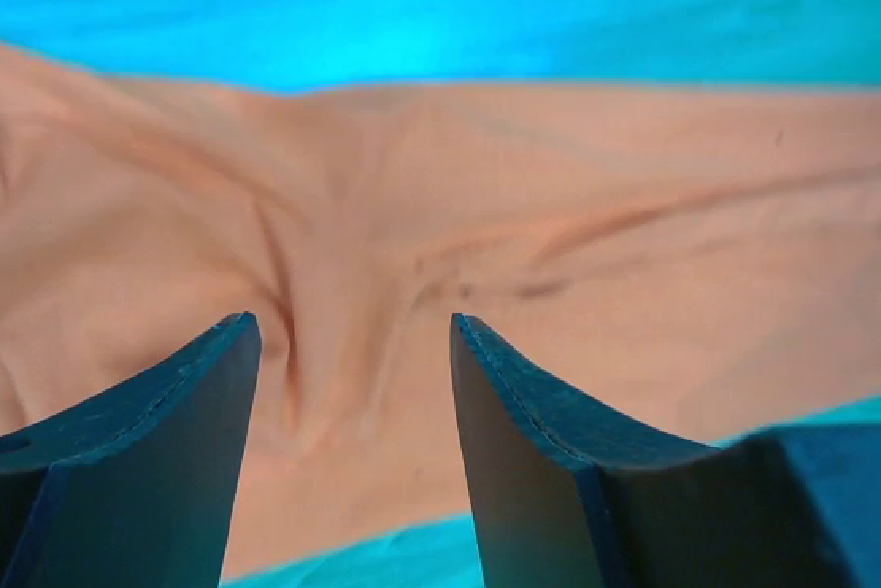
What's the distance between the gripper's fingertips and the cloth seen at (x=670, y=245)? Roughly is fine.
about 10in
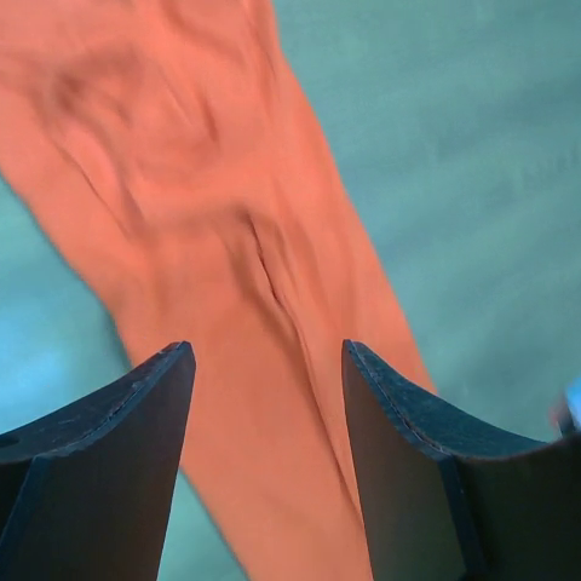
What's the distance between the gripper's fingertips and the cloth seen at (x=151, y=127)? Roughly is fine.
about 9in
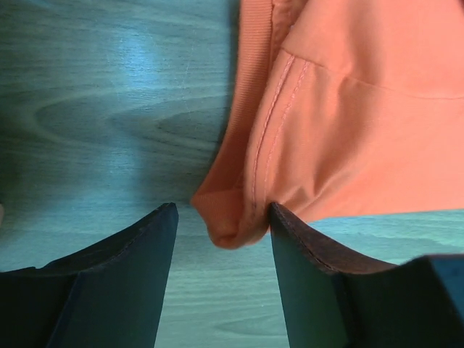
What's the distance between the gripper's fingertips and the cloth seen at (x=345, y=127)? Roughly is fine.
about 3in
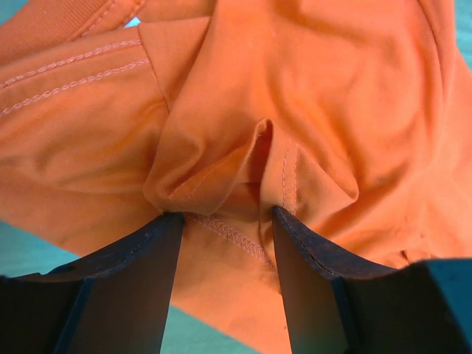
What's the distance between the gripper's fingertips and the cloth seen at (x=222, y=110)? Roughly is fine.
about 2in
